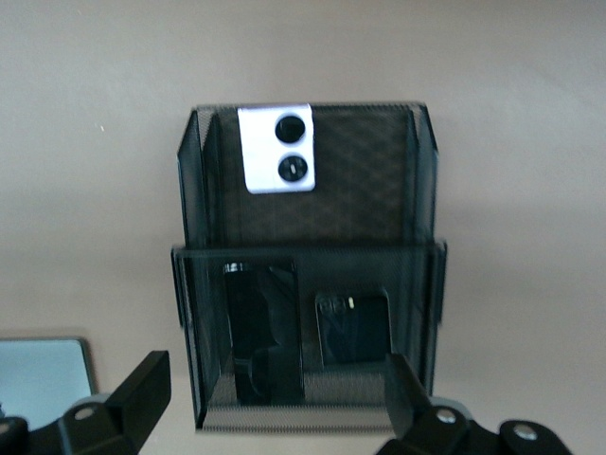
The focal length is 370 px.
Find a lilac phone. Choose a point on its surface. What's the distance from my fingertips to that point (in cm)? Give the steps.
Where the fingertips would meet: at (281, 362), depth ~ 16.4 cm
Lilac phone: at (277, 148), depth ~ 37.4 cm
Forward = object depth - fingertip depth = 37.4 - 16.4 = 21.0 cm
Right of the fingertips ~ -1.7 cm
Down from the fingertips ~ -14.2 cm
Total distance = sqrt(forward**2 + right**2 + down**2) = sqrt(21.0**2 + (-1.7)**2 + (-14.2)**2) = 25.4 cm
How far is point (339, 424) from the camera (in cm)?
38.8
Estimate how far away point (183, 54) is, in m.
0.437
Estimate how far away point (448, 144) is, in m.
0.453
